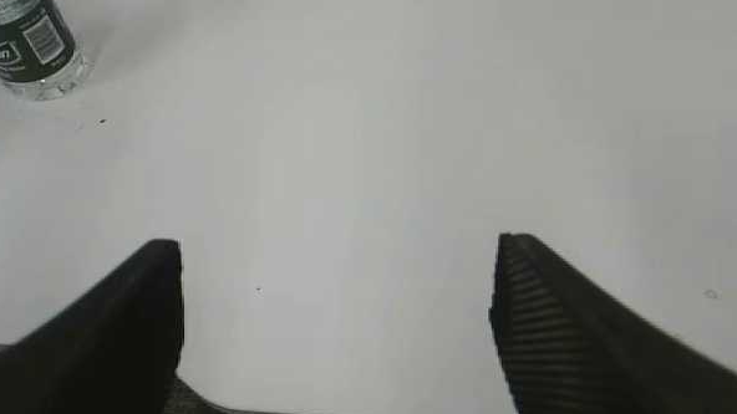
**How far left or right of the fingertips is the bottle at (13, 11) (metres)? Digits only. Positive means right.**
-0.204

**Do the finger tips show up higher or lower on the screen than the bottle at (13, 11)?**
Lower

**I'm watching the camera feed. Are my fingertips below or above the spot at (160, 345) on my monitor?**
Above

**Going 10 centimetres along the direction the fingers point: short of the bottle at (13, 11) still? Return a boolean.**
True

